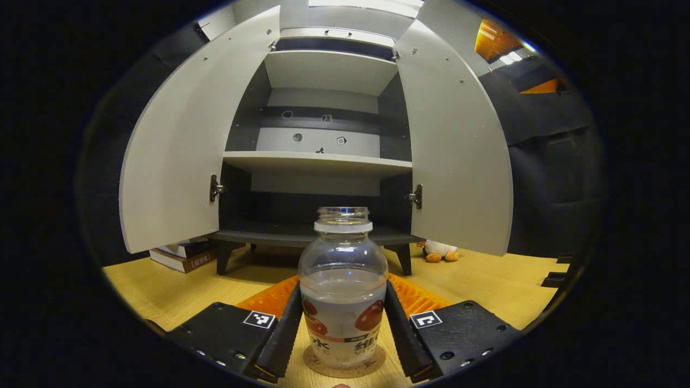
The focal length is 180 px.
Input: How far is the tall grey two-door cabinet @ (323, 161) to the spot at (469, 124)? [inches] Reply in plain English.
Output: Straight-line distance, the tall grey two-door cabinet @ (323, 161) to the spot at (469, 124): 11.8 in.
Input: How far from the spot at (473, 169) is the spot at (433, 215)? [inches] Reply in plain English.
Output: The segment joining the spot at (433, 215) and the spot at (473, 169) has a length of 5.3 in.
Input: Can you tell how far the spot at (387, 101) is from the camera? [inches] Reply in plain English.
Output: The camera sees the spot at (387, 101) at a depth of 21.9 in.
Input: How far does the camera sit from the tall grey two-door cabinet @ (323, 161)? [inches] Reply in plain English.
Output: The range from the camera to the tall grey two-door cabinet @ (323, 161) is 14.5 in.
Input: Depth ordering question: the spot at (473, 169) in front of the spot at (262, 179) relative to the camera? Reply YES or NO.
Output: YES
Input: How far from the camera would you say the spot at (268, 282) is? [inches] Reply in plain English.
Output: The depth of the spot at (268, 282) is 13.1 in.
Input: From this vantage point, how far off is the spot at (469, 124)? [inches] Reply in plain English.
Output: From the viewpoint of this photo, the spot at (469, 124) is 8.4 in away.
